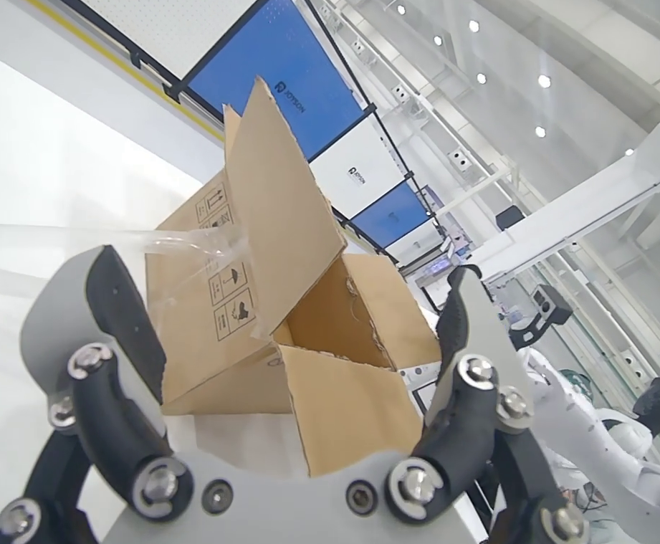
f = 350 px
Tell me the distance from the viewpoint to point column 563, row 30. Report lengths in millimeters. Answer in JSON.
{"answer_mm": 6482}
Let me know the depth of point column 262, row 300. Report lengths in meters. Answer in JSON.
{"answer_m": 0.296}
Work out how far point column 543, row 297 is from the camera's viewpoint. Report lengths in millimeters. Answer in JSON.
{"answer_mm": 602}
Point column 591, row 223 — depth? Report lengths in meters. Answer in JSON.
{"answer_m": 6.676}
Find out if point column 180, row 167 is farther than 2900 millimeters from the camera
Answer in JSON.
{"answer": false}
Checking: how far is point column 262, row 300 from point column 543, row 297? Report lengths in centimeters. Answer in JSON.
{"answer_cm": 51.3}
